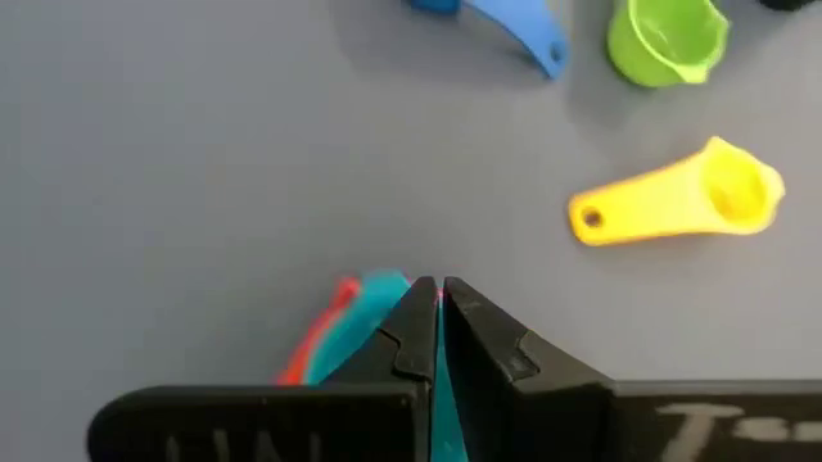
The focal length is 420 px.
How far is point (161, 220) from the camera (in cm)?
20.8
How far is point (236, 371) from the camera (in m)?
0.202
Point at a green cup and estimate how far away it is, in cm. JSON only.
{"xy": [669, 32], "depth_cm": 28.1}
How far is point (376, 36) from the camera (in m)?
0.251
